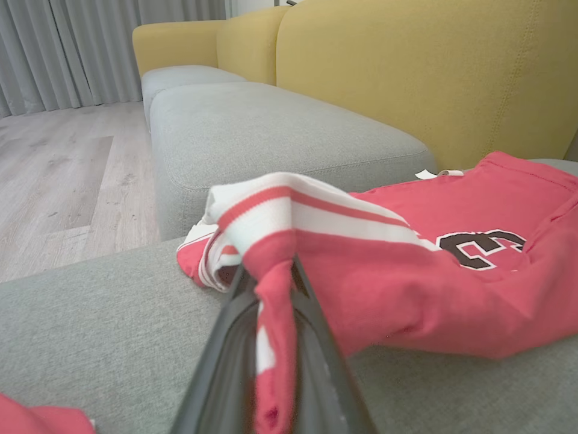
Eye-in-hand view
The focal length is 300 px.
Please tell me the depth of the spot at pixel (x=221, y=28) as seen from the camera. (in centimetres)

About 209.9 centimetres.

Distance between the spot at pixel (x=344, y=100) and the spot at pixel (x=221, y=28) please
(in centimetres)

approx 163.0 centimetres

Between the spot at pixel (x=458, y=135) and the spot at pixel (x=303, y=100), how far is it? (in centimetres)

They're about 47.0 centimetres apart.

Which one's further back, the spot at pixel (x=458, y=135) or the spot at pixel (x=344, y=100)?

That's the spot at pixel (x=344, y=100).

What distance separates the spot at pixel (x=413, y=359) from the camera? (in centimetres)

It's about 15.6 centimetres away.

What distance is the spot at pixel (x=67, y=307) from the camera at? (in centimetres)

Roughly 19.5 centimetres.

